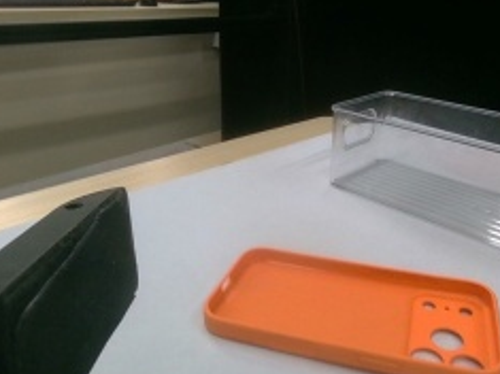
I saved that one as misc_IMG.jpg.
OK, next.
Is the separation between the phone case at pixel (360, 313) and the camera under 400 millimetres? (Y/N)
Y
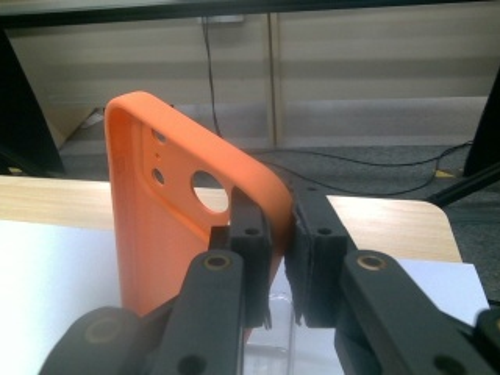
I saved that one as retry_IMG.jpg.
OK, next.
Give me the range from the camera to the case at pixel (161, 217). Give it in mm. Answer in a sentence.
Looking through the camera, the case at pixel (161, 217) is about 146 millimetres away.
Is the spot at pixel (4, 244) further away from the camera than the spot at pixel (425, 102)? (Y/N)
N
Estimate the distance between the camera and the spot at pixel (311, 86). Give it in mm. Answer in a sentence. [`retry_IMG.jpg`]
Seen from the camera, the spot at pixel (311, 86) lies at a depth of 1396 millimetres.
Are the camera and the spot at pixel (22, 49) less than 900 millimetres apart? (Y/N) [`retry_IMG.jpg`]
N
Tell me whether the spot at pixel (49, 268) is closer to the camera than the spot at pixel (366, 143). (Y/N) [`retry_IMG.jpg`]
Y
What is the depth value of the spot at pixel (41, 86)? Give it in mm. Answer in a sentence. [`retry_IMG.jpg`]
The image puts the spot at pixel (41, 86) at a depth of 1539 millimetres.
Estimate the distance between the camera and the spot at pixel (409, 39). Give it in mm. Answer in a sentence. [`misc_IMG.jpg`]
The camera sees the spot at pixel (409, 39) at a depth of 1101 millimetres.
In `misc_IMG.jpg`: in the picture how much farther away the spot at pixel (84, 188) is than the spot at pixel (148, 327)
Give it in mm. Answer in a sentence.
From the viewpoint, the spot at pixel (84, 188) is farther than the spot at pixel (148, 327) by approximately 210 millimetres.
